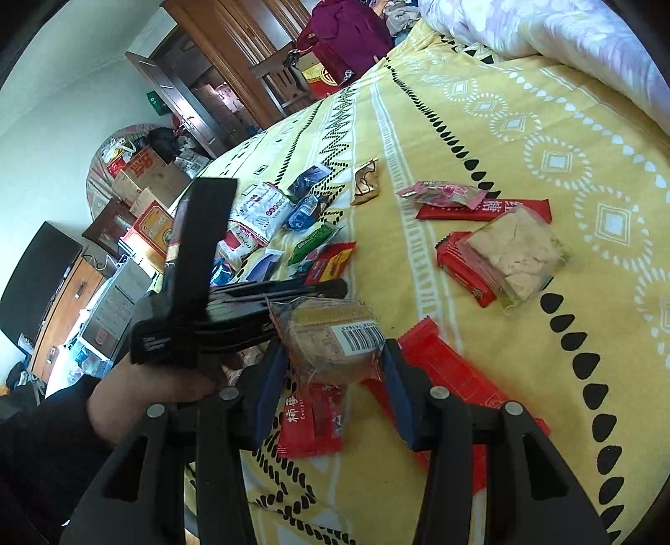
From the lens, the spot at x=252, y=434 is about 6.0cm away.
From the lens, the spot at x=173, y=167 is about 164.6cm away.
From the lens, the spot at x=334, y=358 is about 10.0cm away.
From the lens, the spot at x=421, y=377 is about 8.3cm away.
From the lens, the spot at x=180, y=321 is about 11.1cm away.
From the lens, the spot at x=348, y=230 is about 27.9cm away.
